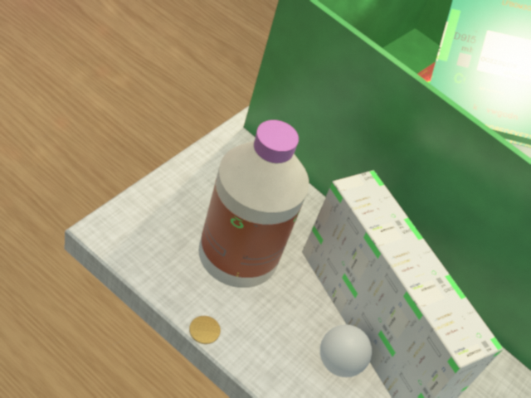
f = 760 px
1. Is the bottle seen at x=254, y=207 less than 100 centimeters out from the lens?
Yes
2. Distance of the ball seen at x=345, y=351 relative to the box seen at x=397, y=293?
Roughly 5.9 centimeters
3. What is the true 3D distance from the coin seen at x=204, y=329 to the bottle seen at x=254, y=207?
Roughly 11.1 centimeters
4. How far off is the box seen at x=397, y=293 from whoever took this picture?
Roughly 55.0 centimeters
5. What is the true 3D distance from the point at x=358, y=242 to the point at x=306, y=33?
Roughly 18.0 centimeters
